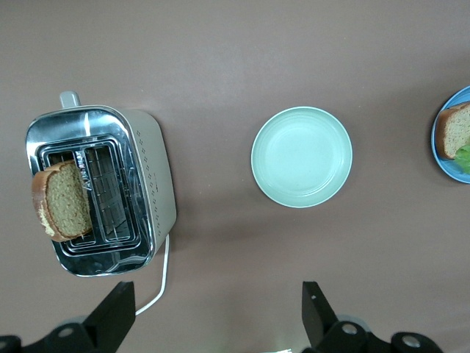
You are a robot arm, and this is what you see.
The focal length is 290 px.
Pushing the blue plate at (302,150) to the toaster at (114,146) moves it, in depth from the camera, closer
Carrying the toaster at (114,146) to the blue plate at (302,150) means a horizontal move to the right in the frame.
